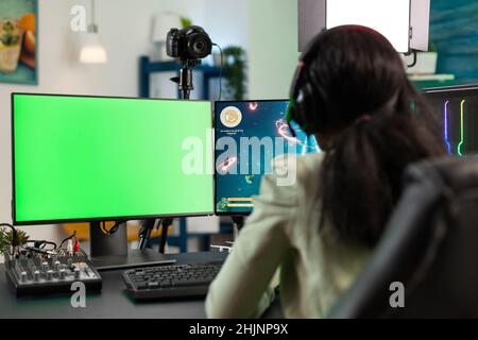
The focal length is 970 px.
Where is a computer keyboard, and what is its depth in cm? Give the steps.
Location: (171, 281)
Endpoints: (126, 286), (215, 276)
Size in the image = √((215 - 126)² + (286 - 276)²) = 90 px
True size ≈ 22.0 cm
Depth = focal length · true size / size in the image = 970 · 22.0 / 90 = 237.1 cm
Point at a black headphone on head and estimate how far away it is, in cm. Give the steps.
Location: (303, 94)
Endpoints: (293, 133), (317, 35)
Size in the image = √((317 - 293)² + (133 - 35)²) = 101 px
True size ≈ 21.6 cm
Depth = focal length · true size / size in the image = 970 · 21.6 / 101 = 207.4 cm
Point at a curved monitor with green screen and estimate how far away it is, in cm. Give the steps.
Location: (109, 157)
Endpoints: (14, 157), (211, 159)
Size in the image = √((211 - 14)² + (159 - 157)²) = 197 px
True size ≈ 55.7 cm
Depth = focal length · true size / size in the image = 970 · 55.7 / 197 = 274.3 cm
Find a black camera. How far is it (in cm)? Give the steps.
Location: (188, 44)
Endpoints: (166, 43), (211, 44)
Size in the image = √((211 - 166)² + (44 - 43)²) = 45 px
True size ≈ 14.6 cm
Depth = focal length · true size / size in the image = 970 · 14.6 / 45 = 314.7 cm
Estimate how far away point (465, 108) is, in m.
2.755
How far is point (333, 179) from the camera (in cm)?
192.7
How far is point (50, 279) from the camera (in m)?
2.411
